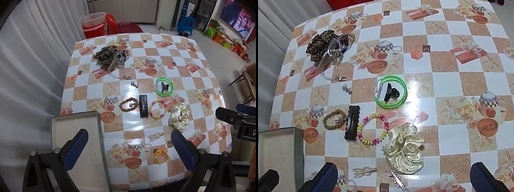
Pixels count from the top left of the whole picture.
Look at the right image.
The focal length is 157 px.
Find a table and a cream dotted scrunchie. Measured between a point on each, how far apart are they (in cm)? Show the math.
Table: at (458, 78), depth ≈ 34.7 cm
Cream dotted scrunchie: at (405, 148), depth ≈ 28.6 cm
Gap across the image ≈ 19.8 cm
Depth gap = 34.7 - 28.6 = 6.1 cm
Distance = sqrt(gap across the image^2 + depth gap^2) = sqrt(19.8^2 + 6.1^2) = 20.7 cm
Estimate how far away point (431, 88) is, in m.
0.348
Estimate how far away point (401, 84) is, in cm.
35.9
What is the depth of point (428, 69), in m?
0.361
